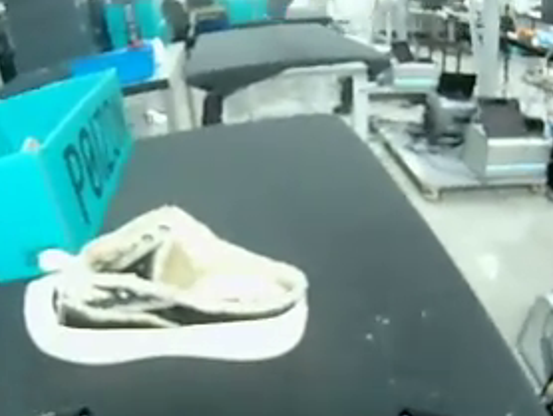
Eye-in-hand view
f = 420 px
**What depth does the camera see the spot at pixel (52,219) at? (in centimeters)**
It's roughly 41.4 centimeters from the lens.

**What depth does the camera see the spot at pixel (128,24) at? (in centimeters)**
It's roughly 171.7 centimeters from the lens.

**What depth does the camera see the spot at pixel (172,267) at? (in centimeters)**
It's roughly 32.1 centimeters from the lens.

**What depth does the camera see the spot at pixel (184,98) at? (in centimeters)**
It's roughly 143.8 centimeters from the lens.

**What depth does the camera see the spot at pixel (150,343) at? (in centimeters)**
It's roughly 33.1 centimeters from the lens.

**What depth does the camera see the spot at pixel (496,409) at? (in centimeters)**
It's roughly 26.6 centimeters from the lens.

